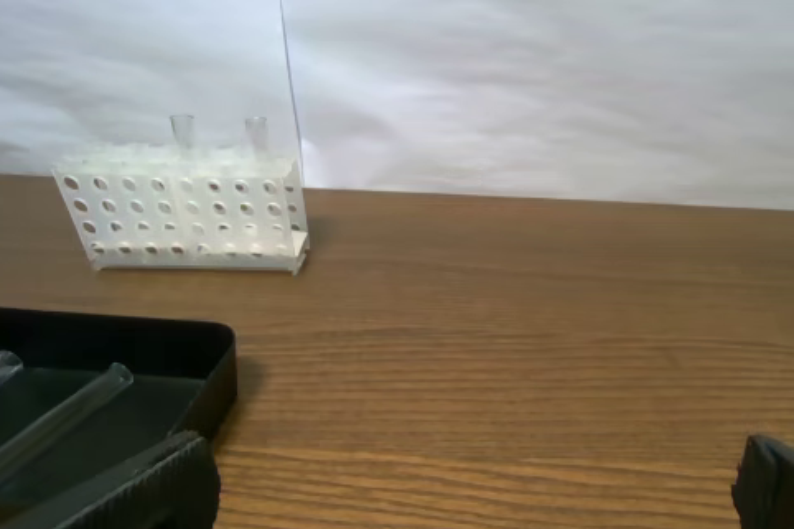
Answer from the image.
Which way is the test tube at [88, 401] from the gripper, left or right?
left
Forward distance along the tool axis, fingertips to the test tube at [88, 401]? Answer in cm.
18.4
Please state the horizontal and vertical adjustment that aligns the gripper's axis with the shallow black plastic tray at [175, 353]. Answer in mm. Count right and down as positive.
[-194, 116]
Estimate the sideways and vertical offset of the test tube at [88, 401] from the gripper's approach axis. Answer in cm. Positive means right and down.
[-24.3, 13.7]
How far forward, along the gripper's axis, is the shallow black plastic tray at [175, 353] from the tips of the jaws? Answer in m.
0.207
